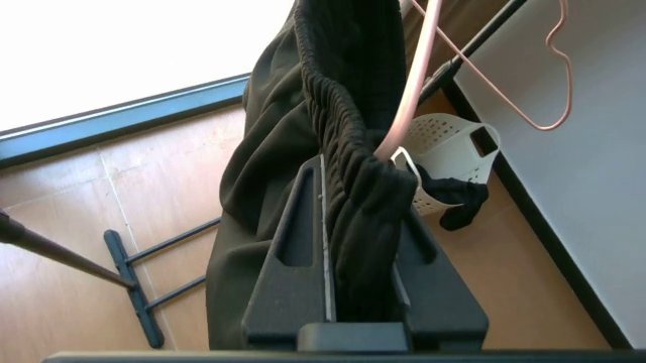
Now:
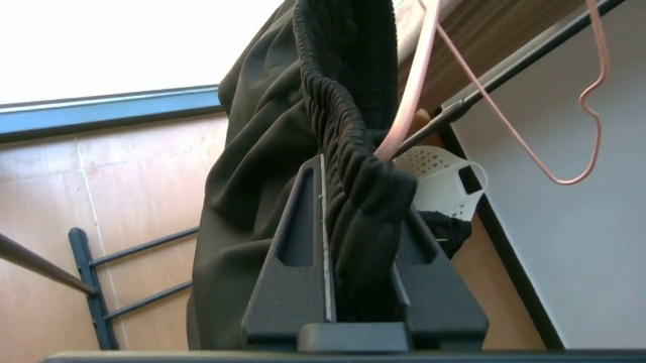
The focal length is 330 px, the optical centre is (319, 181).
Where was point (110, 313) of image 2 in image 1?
[150, 303]
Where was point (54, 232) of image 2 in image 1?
[91, 235]
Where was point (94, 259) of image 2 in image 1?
[129, 256]
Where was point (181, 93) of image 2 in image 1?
[188, 92]
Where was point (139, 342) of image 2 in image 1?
[180, 327]
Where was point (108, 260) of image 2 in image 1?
[142, 256]
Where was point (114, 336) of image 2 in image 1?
[156, 323]
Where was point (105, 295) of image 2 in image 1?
[143, 288]
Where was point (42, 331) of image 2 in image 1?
[94, 323]
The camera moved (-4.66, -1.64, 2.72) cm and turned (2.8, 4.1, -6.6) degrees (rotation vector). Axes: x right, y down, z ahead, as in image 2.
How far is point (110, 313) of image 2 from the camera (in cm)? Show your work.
In image 1: (150, 303)
Lens distortion: small
With the camera's turn undone = (150, 303) rotated by (-2.8, -4.1, 6.6) degrees = (101, 304)
Shift in x = 101 - 110 = -9 px, too small to triangulate
Depth ≈ 100.9 cm
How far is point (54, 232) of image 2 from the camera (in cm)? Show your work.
In image 1: (91, 235)
Lens distortion: small
With the camera's turn undone = (91, 235) rotated by (-2.8, -4.1, 6.6) degrees = (46, 225)
Shift in x = 46 - 54 = -8 px, too small to triangulate
Depth ≈ 102.4 cm
